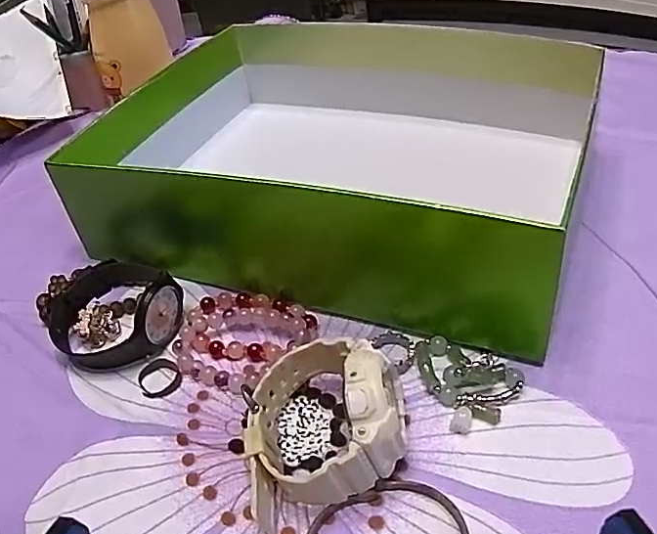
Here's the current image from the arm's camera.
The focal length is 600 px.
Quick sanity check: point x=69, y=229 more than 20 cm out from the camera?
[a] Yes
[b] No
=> a
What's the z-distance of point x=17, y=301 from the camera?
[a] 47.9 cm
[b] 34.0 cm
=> b
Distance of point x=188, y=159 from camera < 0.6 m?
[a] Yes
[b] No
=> a
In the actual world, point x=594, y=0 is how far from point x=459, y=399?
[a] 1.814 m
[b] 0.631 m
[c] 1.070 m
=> a
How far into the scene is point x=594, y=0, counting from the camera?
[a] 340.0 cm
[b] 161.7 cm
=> b
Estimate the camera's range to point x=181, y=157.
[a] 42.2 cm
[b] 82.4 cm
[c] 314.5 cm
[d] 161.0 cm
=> a
